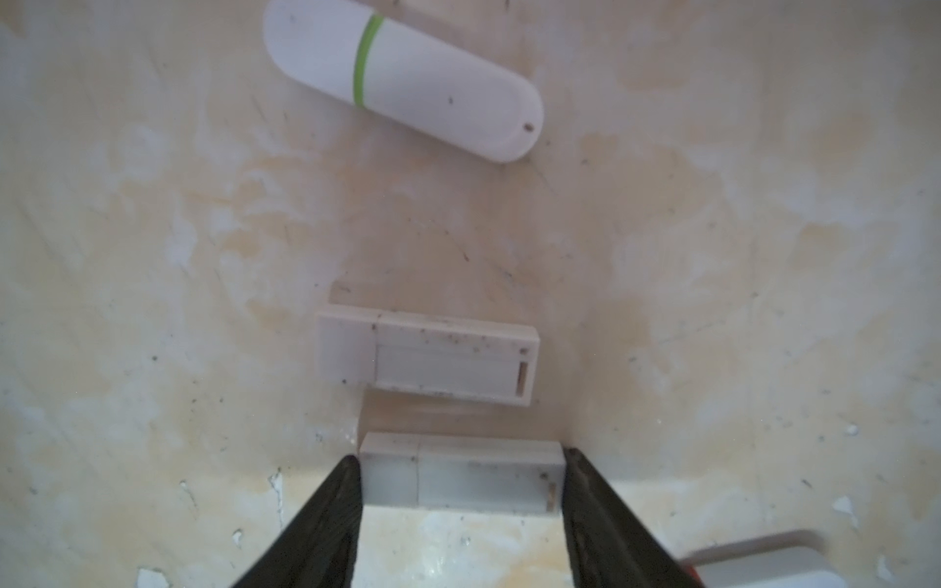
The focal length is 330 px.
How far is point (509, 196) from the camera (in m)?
0.08
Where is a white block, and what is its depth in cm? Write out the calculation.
Position in the image: (403, 352)
Endpoints: (421, 393), (429, 316)
Size in the image = √((429 - 421)² + (393 - 316)²) = 77 px
Real size ≈ 2.0 cm
Distance = focal length · real size / size in the image = 330 · 2.0 / 77 = 8.6 cm
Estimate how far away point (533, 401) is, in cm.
9.3
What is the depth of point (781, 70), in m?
0.07
